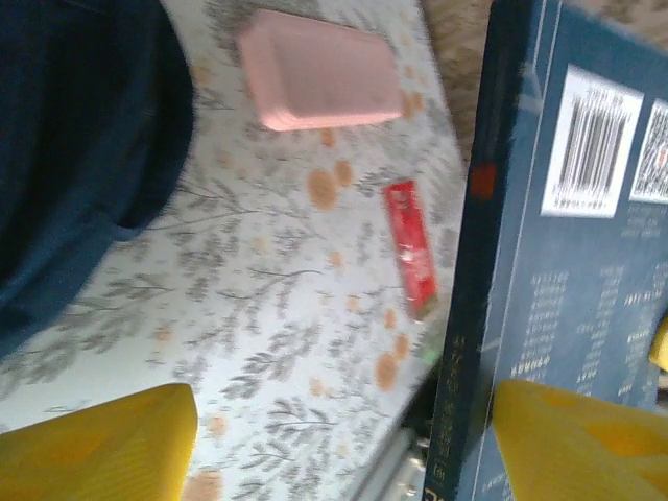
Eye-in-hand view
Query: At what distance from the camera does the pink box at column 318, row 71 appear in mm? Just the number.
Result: 347
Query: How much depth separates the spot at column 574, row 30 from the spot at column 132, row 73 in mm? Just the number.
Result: 86
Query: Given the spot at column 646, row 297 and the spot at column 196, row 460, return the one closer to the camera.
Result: spot at column 646, row 297
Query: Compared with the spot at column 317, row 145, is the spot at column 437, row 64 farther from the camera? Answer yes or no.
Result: yes
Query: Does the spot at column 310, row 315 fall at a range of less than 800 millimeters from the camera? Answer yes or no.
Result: yes
